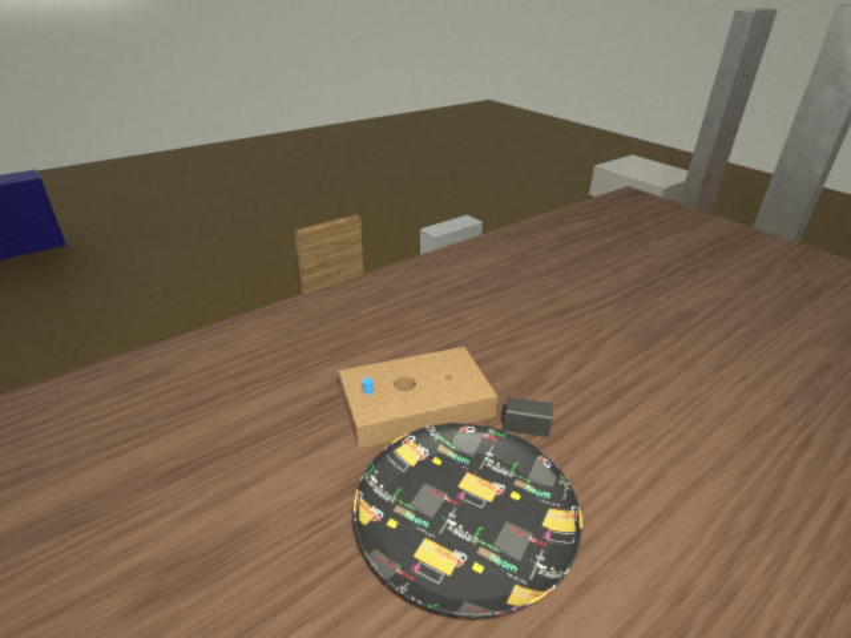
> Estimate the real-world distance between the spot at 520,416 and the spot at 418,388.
11 cm.
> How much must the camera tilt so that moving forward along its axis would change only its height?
57°.
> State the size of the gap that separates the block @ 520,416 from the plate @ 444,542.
2 cm.
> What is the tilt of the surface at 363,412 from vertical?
90°.
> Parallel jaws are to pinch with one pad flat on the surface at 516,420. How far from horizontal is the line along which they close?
1°.
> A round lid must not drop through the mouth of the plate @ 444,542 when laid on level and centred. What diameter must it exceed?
20 cm.
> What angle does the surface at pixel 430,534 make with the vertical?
90°.
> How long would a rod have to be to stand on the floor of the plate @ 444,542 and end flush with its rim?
2 cm.
